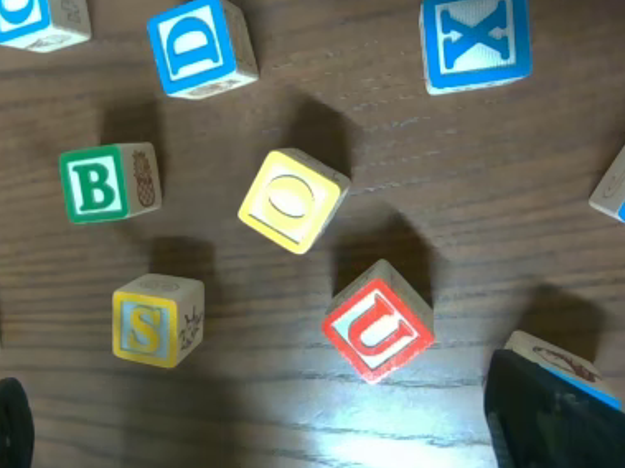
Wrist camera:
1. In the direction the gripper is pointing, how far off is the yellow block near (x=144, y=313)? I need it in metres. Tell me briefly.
Roughly 0.111 m.
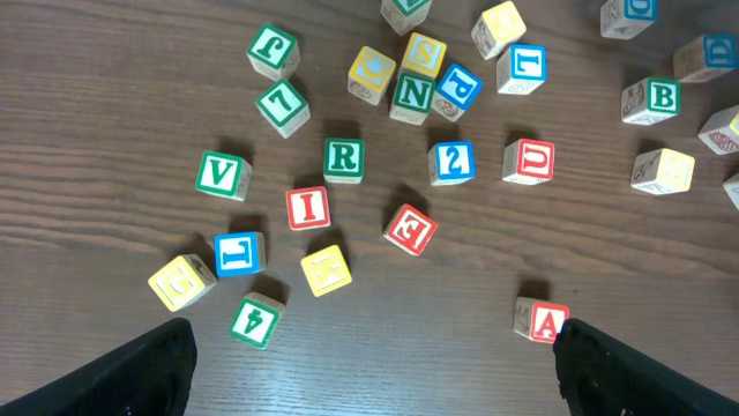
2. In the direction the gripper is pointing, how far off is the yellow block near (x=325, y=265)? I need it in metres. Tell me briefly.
Roughly 0.161 m.
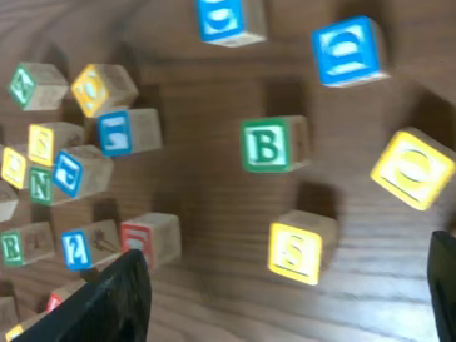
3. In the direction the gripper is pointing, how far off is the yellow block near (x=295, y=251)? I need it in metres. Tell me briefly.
Roughly 0.108 m.
